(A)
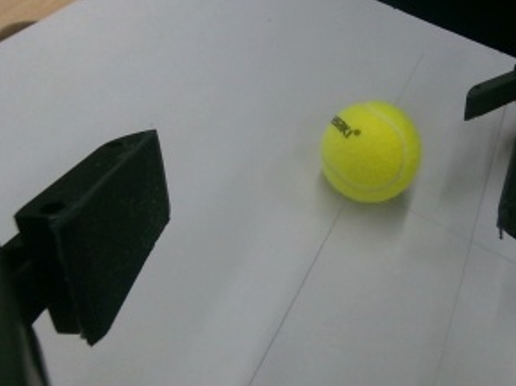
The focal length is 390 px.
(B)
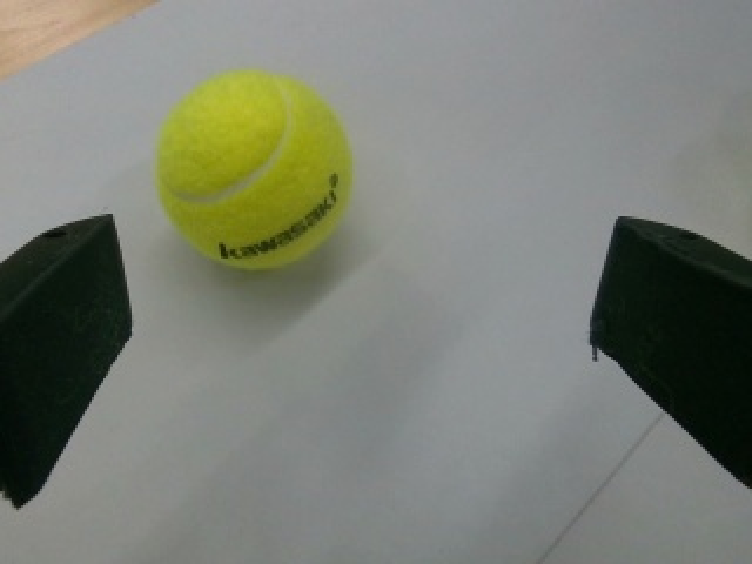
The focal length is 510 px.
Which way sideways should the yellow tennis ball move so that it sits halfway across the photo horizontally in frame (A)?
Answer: Left
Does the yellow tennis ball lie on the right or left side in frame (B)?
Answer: Left
